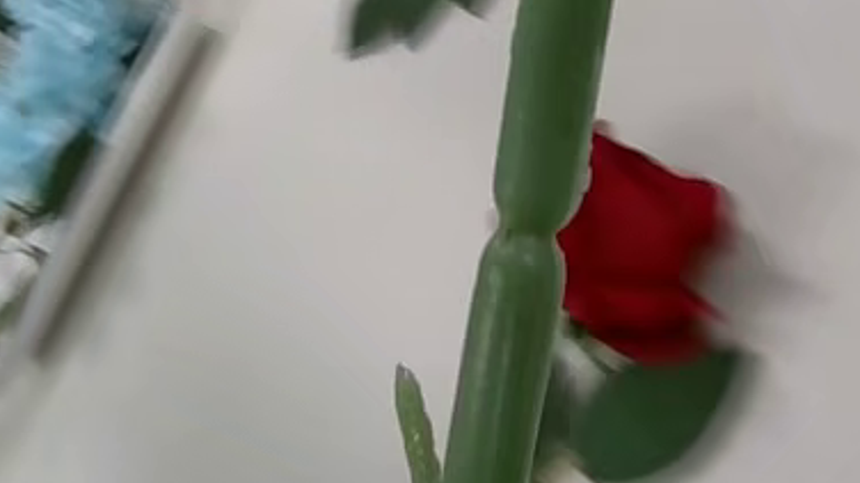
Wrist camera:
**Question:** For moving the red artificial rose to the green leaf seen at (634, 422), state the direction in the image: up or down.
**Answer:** Down.

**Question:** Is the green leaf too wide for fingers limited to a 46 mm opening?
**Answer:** Nope.

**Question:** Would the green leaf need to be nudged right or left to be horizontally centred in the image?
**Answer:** Left.

